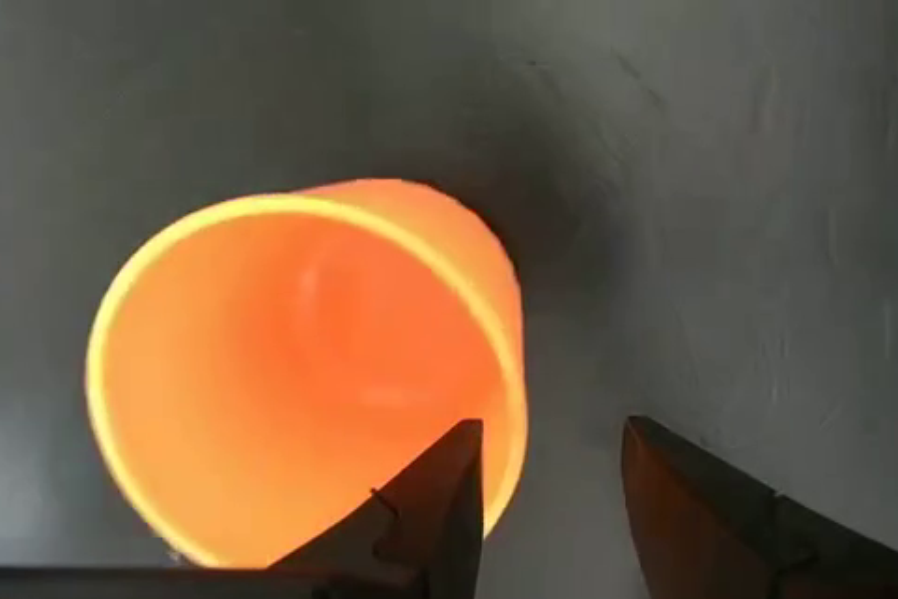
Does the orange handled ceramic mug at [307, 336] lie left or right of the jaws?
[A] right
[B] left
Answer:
[B] left
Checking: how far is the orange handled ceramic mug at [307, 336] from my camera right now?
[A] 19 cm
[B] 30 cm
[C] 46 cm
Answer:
[A] 19 cm
